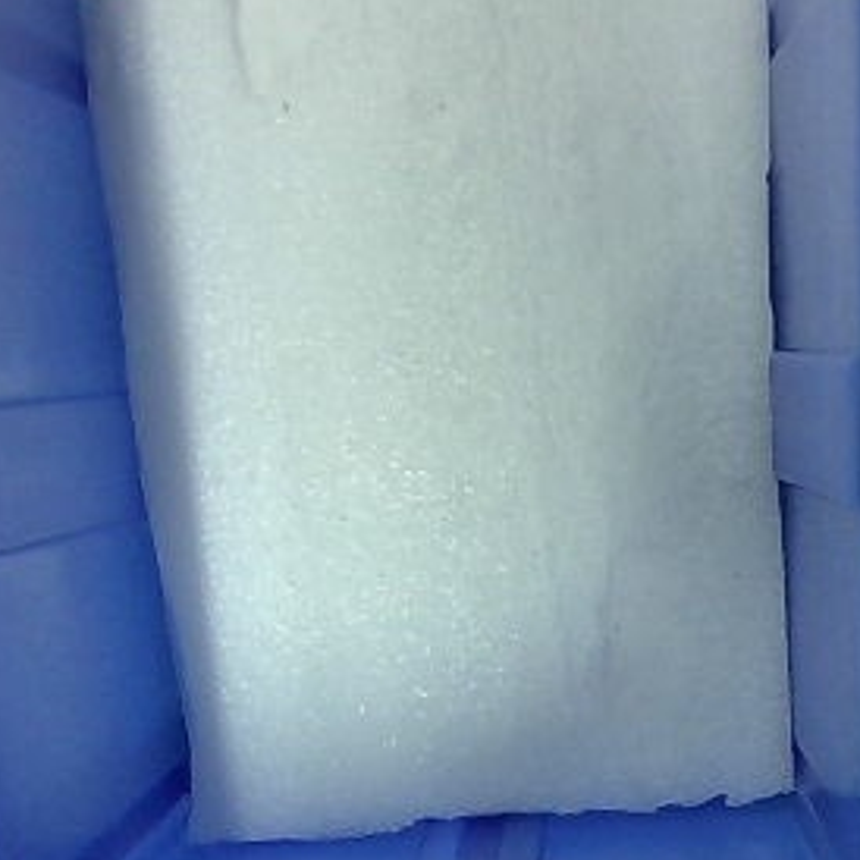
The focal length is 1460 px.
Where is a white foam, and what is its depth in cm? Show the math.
Position in the image: (434, 142)
Edge pixels: (130, 368), (766, 344)
Size in pixels = √((766 - 130)² + (368 - 344)²) = 636 px
Actual size ≈ 16.6 cm
Depth = focal length · actual size / size in pixels = 1460 · 16.6 / 636 = 38.1 cm
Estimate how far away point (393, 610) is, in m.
0.397
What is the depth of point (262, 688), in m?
0.400
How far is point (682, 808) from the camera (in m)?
0.410
